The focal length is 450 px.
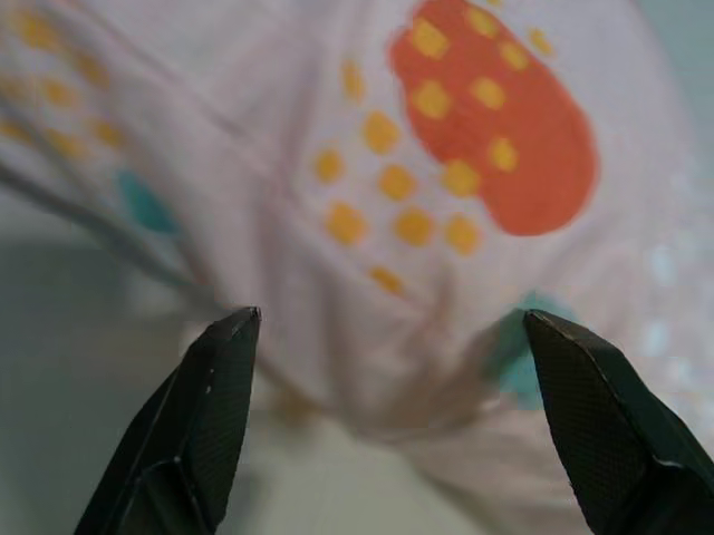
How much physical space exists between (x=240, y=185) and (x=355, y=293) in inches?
1.54

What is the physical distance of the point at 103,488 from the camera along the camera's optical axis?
6.4cm

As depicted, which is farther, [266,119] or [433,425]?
[433,425]

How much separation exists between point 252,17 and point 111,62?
0.034 metres

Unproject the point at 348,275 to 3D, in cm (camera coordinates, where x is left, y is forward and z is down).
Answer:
(0.3, 11.4, 0.3)

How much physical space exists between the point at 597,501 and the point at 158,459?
7.3 cm

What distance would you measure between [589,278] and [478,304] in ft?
0.131

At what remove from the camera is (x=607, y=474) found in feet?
0.252

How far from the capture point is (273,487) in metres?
0.172

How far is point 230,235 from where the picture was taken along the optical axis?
115mm

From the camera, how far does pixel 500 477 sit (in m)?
0.151

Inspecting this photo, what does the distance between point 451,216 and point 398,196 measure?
0.56 inches

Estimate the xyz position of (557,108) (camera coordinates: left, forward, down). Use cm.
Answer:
(-5.6, 12.9, -4.4)

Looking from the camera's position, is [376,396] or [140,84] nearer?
[140,84]

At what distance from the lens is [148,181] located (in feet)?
0.361

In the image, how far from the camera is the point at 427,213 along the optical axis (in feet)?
0.374

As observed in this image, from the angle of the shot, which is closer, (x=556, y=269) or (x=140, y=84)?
(x=140, y=84)

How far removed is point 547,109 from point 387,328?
2.99 inches

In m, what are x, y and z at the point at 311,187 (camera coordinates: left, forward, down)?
(0.012, 0.111, -0.019)

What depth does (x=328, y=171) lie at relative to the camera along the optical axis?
0.364ft

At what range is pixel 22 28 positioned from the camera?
4.24 inches
